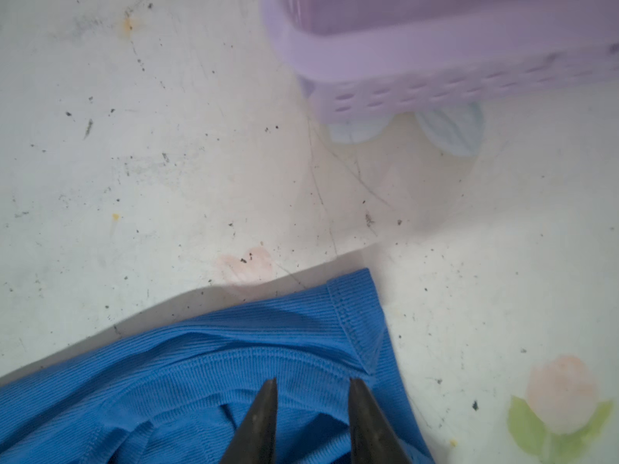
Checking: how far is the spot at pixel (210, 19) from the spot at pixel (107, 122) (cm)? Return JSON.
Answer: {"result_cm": 8.1}
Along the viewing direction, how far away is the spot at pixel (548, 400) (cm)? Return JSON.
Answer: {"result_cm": 14.8}
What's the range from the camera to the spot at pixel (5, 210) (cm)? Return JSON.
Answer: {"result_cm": 16.8}
